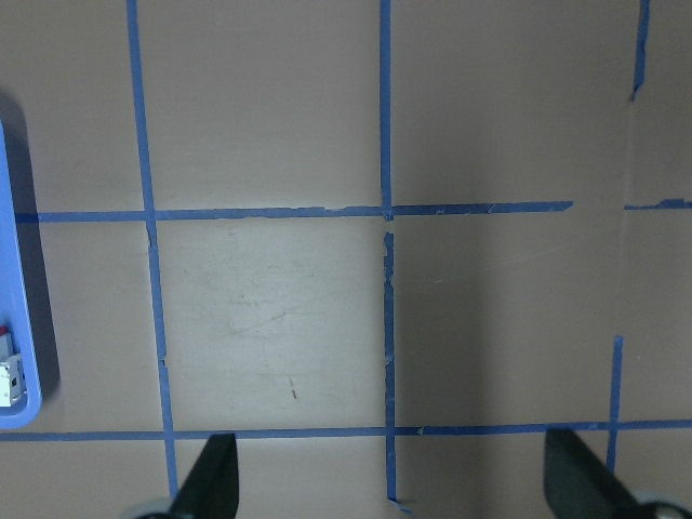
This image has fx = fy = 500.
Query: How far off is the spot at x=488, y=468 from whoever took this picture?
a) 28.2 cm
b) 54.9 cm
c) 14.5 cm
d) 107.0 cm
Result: b)
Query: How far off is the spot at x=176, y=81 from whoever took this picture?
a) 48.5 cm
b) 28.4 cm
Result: a)
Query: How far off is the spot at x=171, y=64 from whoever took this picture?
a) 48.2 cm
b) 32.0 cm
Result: a)
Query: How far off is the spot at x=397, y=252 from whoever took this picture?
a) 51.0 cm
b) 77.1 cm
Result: a)
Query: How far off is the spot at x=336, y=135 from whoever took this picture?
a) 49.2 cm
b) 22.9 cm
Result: a)
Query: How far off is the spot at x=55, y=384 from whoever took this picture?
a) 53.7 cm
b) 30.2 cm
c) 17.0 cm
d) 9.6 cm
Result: a)
